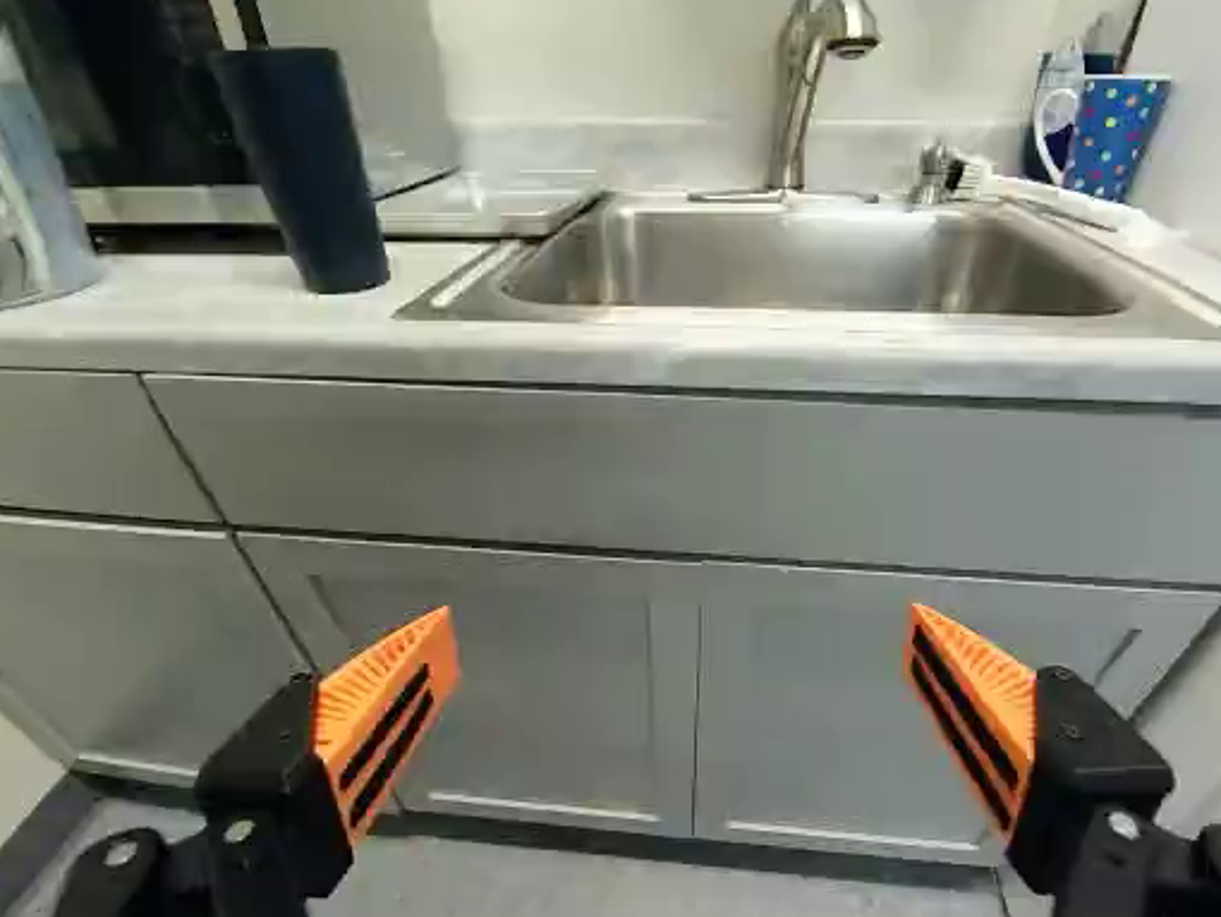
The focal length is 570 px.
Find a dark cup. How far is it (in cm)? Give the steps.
Pixel: (307, 166)
Opposite edges: (257, 180), (362, 154)
Size in the image = sqrt((362 - 257)**2 + (180 - 154)**2) = 108 px
Actual size ~ 7.5 cm
Distance from the camera = focal length * actual size / size in the image = 570 * 7.5 / 108 = 39.6 cm
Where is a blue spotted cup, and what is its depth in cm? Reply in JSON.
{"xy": [1114, 130], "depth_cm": 59.5}
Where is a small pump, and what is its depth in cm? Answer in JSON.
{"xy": [934, 171], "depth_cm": 69.6}
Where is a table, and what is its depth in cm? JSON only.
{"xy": [846, 355], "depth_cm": 36.6}
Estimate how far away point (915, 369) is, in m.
0.364
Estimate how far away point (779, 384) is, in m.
0.377
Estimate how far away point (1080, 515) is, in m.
0.409
